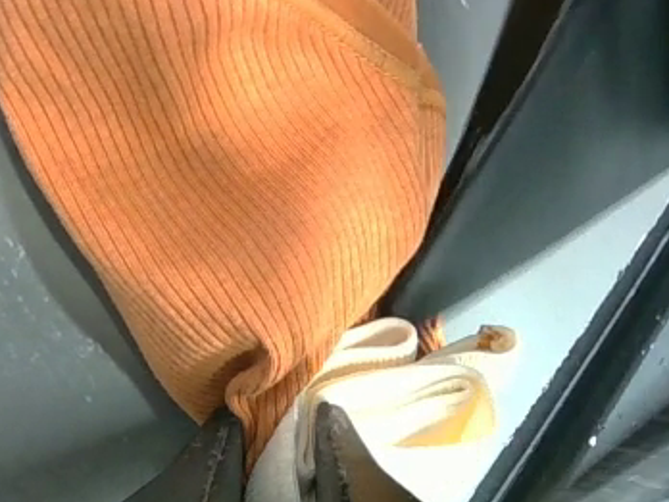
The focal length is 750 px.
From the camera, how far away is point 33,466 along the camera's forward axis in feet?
0.392

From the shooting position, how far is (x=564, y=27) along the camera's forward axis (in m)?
0.131

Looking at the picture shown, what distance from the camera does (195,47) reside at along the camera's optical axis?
0.113 meters

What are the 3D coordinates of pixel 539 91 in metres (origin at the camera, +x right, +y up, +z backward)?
(0.035, 0.027, -0.138)

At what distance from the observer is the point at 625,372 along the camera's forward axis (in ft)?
0.957

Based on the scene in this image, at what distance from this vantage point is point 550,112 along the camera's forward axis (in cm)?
14.3

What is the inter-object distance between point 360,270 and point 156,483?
0.052 m

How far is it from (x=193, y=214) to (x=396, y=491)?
0.053m

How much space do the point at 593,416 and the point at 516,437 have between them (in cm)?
5.0

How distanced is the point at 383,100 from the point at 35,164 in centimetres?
5.9

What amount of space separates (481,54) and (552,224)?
0.058 m

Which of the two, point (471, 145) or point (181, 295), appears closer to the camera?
point (181, 295)

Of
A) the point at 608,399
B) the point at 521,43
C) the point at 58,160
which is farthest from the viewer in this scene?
the point at 608,399

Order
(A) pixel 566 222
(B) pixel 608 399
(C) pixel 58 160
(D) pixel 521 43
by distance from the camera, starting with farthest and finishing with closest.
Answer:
1. (B) pixel 608 399
2. (A) pixel 566 222
3. (D) pixel 521 43
4. (C) pixel 58 160

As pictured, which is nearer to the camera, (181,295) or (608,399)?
(181,295)

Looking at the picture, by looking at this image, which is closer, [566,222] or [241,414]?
[241,414]

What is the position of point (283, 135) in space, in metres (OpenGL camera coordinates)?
(-0.009, 0.019, -0.126)

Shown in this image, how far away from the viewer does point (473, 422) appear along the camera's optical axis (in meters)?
0.162

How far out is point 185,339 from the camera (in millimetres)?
120

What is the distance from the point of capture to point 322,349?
0.434 feet

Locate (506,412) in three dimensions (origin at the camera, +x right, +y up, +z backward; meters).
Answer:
(0.052, -0.049, -0.228)

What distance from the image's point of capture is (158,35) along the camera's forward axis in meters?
0.110
